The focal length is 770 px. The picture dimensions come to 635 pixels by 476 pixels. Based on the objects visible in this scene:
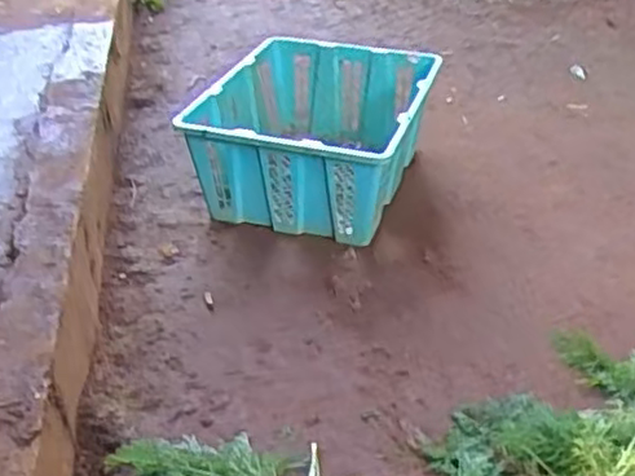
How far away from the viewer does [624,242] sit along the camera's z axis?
137.7cm

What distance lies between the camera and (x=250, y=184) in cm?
142.8

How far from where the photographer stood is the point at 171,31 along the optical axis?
7.948ft

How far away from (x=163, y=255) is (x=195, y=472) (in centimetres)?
55.3

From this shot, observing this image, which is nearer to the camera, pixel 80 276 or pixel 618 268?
pixel 80 276

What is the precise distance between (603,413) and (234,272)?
65.9 cm

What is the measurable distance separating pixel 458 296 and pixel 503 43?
3.811 feet

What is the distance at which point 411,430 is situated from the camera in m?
1.040

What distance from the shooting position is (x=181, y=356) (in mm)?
1185

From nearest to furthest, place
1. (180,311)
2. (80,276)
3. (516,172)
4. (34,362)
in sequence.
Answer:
(34,362)
(80,276)
(180,311)
(516,172)

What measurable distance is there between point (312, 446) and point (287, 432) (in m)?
0.045

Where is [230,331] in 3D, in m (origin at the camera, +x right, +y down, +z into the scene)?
(-0.135, 0.146, 1.219)

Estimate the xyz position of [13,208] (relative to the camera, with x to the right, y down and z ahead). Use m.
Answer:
(-0.479, -0.046, 1.250)

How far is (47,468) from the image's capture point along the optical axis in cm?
85.4

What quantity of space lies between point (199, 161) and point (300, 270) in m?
0.286

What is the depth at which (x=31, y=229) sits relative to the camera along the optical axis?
1.183 meters

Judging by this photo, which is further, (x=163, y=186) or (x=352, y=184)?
(x=163, y=186)

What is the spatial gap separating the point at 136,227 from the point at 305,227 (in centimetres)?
32.3

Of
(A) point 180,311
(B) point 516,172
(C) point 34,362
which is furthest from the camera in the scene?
(B) point 516,172

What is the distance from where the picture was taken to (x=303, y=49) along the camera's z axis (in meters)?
1.759

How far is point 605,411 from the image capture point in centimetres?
99.8

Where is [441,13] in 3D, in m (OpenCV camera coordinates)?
(0.403, -0.729, 2.500)

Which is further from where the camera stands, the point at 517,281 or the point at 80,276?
the point at 517,281
